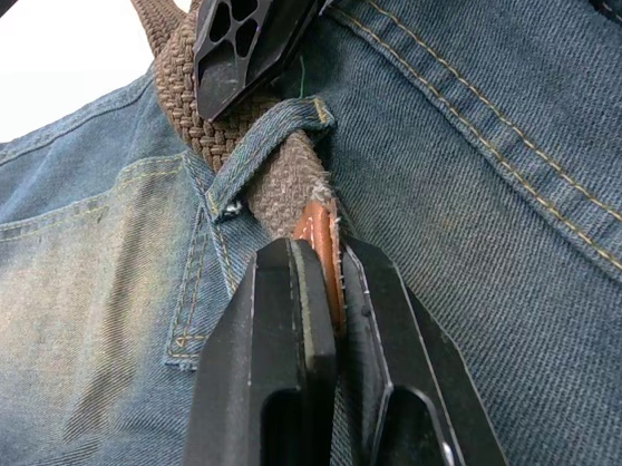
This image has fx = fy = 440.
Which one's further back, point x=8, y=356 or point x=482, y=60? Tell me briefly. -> The more distant is point x=8, y=356.
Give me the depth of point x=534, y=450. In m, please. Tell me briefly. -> Depth: 0.084 m.
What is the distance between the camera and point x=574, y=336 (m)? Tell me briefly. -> Around 0.089 m.
